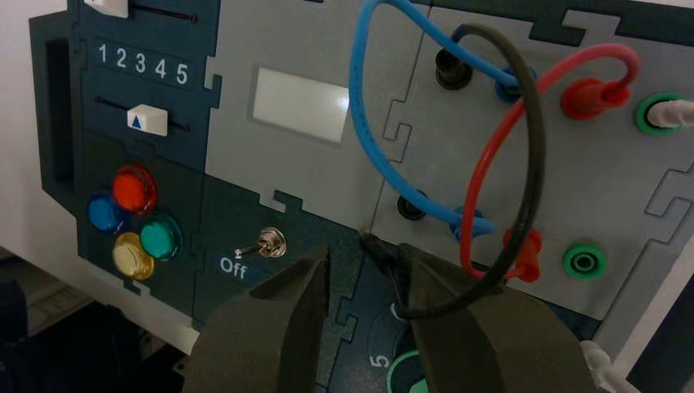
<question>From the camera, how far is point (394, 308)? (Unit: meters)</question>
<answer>0.168 meters.</answer>
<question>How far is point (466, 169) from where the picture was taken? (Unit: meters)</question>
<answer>0.141 meters.</answer>
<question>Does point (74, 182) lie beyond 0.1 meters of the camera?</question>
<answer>Yep.</answer>
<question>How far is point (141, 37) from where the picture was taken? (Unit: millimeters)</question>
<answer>186 millimeters.</answer>
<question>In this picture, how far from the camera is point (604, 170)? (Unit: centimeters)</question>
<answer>12.3 centimeters.</answer>
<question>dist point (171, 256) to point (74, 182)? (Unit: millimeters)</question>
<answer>94 millimeters.</answer>
